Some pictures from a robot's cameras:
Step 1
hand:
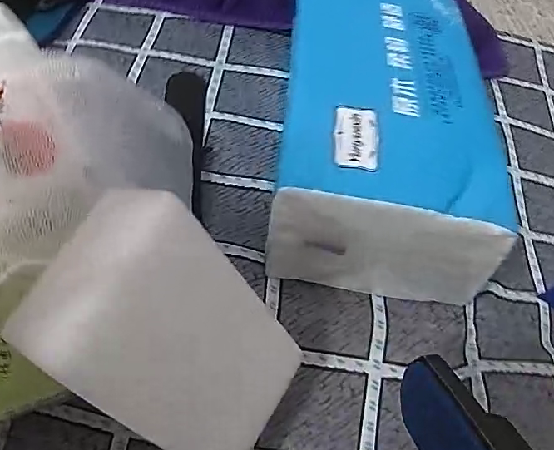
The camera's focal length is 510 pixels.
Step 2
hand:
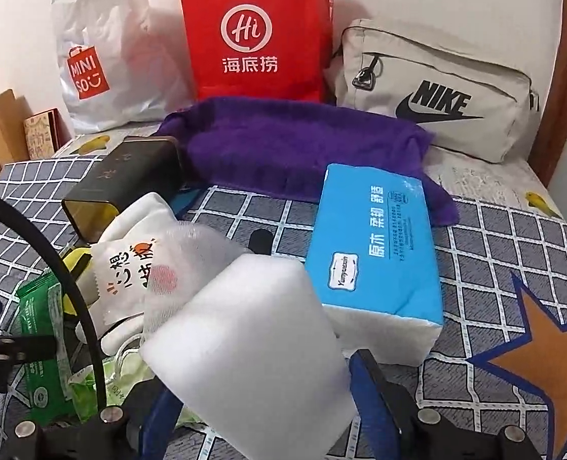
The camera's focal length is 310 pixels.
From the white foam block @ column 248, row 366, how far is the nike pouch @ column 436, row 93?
468 millimeters
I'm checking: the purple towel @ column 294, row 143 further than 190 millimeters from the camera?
yes
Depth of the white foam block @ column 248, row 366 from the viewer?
82 millimeters
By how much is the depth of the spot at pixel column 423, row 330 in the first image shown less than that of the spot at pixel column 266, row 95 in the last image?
295 millimeters
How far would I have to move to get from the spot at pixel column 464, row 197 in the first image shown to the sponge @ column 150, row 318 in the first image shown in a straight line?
109 millimeters
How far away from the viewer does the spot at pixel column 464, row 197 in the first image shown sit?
165 millimeters
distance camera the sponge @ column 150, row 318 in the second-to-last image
117 millimeters
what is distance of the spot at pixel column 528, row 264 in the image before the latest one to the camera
224 millimeters
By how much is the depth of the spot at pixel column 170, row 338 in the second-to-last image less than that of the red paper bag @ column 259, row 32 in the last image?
298 millimeters
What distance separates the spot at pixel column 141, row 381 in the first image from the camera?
118 millimeters
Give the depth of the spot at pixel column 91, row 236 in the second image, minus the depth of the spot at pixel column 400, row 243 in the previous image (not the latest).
101 millimeters
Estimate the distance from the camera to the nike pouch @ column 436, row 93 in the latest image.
398 millimeters
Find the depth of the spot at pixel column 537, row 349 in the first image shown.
192 millimeters
